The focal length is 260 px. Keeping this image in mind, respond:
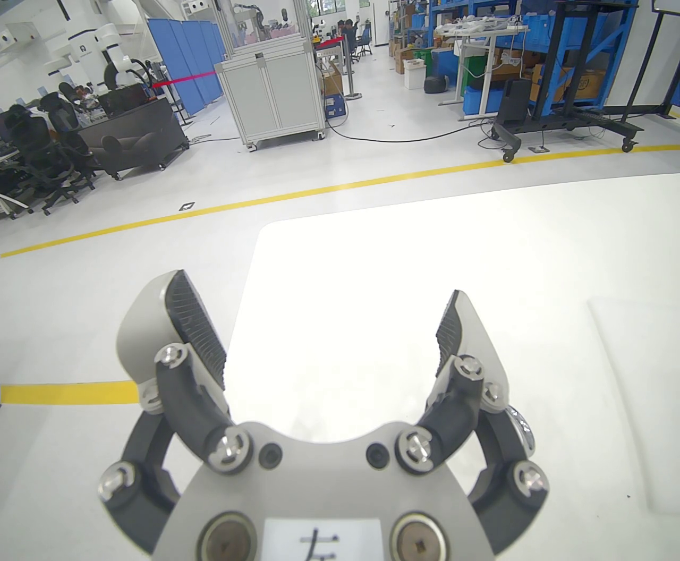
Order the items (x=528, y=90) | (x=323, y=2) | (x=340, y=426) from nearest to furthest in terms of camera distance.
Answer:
1. (x=340, y=426)
2. (x=528, y=90)
3. (x=323, y=2)

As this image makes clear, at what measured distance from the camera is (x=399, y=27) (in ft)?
16.671

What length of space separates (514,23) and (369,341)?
3151 millimetres

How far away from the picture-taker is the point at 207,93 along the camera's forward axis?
19.484 feet

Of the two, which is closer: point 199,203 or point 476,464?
point 476,464

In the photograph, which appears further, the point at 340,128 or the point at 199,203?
the point at 340,128

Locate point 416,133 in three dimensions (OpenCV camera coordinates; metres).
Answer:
(0.843, -1.464, 2.474)

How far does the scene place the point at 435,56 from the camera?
3.290 metres

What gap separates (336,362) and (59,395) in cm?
170.8

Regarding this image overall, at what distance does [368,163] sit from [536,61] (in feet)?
5.727

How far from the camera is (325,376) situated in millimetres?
266

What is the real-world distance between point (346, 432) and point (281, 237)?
31.7 centimetres

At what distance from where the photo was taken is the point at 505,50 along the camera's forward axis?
6.854ft

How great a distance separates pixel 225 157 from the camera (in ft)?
9.985

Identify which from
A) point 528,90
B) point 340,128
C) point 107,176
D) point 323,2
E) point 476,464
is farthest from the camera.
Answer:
point 323,2

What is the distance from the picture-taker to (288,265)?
391 mm

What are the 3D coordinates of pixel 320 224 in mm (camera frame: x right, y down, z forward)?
(-18, -101, 450)

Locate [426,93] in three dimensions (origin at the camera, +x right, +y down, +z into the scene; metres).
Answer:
(1.321, -2.590, 3.396)

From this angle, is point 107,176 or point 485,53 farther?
point 107,176

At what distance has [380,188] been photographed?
1889 mm

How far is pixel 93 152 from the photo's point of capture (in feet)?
9.853

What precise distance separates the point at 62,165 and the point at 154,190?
168.7 centimetres

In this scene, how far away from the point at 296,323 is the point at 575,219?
1.422ft
